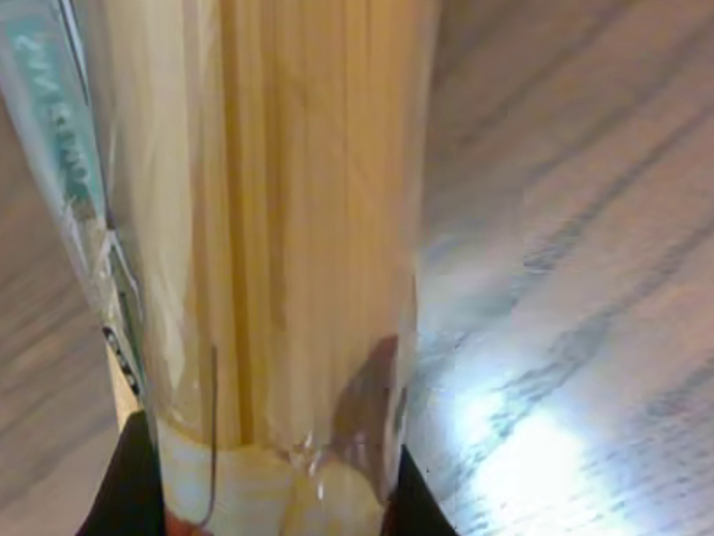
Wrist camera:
Question: i need the depth for the spot at 46,307
Round it. Tell me briefly.
Answer: 12 cm.

Question: The spot at 480,251 and the spot at 46,307: distance? Round it. Answer in a sentence.
Answer: It comes to 9 cm.

Question: need distance the spot at 612,394 to the spot at 11,196
Round it. Tell me briefly.
Answer: Around 13 cm.

Question: How far does the spot at 522,111 sit from the spot at 429,37? Round it. Answer in a sentence.
Answer: It's about 2 cm.

